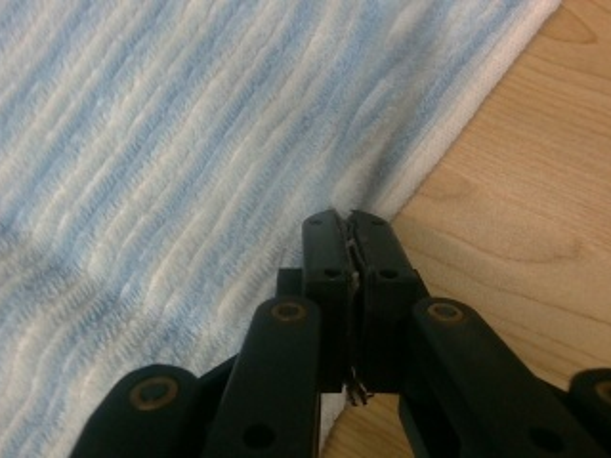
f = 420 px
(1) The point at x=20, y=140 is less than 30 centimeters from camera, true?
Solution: Yes
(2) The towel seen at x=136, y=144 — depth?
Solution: 12.0 centimeters
